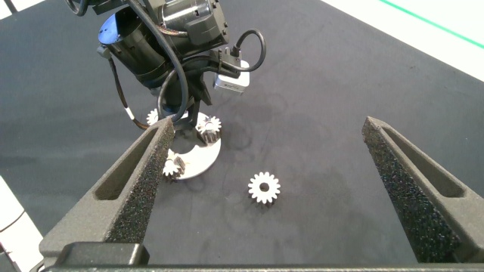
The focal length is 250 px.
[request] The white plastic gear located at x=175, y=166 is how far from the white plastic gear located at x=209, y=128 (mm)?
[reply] 89
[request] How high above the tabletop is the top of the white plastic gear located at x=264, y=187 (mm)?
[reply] 17
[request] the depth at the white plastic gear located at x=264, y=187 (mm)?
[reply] 407
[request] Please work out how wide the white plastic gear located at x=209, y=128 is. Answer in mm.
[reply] 41
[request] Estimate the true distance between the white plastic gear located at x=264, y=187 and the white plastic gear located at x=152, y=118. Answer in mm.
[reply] 231
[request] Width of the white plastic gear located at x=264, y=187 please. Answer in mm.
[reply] 47
